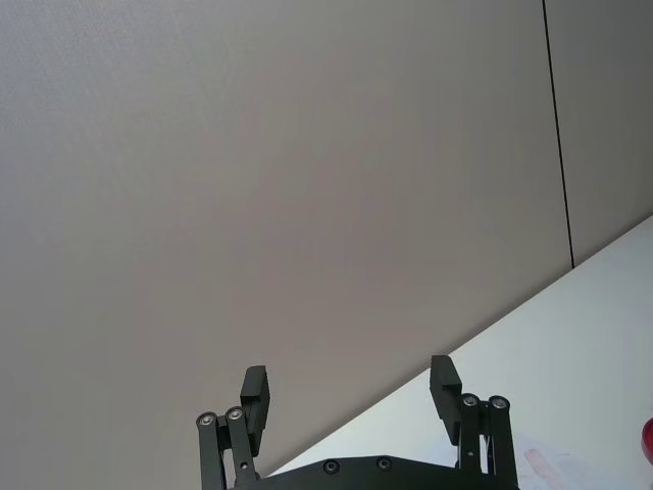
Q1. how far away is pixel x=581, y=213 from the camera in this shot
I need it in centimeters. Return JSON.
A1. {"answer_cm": 54.3}

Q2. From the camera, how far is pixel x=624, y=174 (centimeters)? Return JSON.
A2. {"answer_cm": 58.5}

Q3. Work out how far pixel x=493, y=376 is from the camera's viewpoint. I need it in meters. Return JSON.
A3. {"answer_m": 0.393}

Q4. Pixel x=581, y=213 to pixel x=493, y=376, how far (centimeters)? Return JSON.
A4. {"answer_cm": 29.0}

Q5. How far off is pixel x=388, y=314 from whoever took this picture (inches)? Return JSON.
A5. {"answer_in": 15.8}

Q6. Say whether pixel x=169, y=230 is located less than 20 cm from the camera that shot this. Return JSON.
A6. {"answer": false}

